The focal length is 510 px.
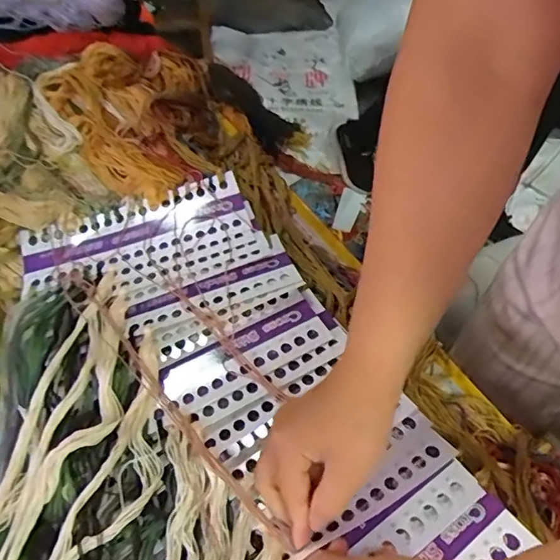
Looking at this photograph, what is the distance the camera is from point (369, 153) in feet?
4.682

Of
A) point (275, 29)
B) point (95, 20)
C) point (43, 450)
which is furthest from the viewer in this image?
point (275, 29)

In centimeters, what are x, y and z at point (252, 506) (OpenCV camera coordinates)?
(-2.1, 17.1, 38.2)

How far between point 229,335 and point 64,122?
1.133ft

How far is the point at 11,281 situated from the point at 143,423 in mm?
236

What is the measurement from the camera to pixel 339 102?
1.704 metres

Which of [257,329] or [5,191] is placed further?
[5,191]

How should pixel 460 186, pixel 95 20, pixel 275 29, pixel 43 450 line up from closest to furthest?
pixel 460 186 → pixel 43 450 → pixel 95 20 → pixel 275 29

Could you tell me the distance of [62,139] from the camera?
0.609m

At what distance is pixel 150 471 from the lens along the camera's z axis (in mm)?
386

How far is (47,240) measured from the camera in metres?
0.548

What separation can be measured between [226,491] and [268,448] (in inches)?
2.51

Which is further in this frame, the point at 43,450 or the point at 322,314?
the point at 322,314

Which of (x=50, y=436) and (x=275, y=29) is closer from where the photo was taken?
(x=50, y=436)

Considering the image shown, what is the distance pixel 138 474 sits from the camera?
385 mm

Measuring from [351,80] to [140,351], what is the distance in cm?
153.4

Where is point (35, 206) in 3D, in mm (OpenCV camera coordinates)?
(-260, -78, 538)

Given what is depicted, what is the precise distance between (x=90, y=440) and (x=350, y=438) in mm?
211

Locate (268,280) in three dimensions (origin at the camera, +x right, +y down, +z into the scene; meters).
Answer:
(-0.011, 0.001, 0.489)

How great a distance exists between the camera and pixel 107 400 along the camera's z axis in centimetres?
42.0

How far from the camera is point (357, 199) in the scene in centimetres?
146.0

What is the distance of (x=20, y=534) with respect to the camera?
1.308 feet

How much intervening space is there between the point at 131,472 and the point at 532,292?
0.385 metres
